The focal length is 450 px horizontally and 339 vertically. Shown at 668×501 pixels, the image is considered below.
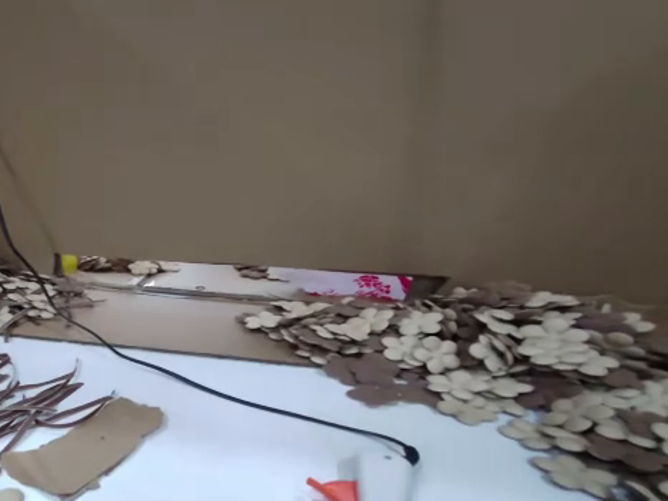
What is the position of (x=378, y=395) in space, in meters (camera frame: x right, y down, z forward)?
(0.043, 0.169, 0.425)

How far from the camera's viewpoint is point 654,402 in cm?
45.6

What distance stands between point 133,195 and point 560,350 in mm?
458

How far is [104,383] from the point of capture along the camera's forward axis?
0.342 m

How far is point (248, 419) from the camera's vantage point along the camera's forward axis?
337 mm

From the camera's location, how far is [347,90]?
0.536m

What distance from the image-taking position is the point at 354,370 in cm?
44.7

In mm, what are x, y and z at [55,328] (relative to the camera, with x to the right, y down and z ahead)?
(-291, 100, 429)

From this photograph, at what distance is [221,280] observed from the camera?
0.678 meters

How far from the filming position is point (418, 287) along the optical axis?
0.646m

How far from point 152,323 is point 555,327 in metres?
0.378

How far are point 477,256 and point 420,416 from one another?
276mm

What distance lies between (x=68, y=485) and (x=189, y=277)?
19.25 inches

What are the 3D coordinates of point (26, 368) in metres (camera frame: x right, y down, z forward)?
(-0.268, 0.133, 0.337)

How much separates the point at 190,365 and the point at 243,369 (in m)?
0.052

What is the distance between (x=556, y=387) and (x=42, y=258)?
580mm

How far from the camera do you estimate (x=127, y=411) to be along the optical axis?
0.307 metres

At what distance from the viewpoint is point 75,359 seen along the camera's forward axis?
37.5 cm
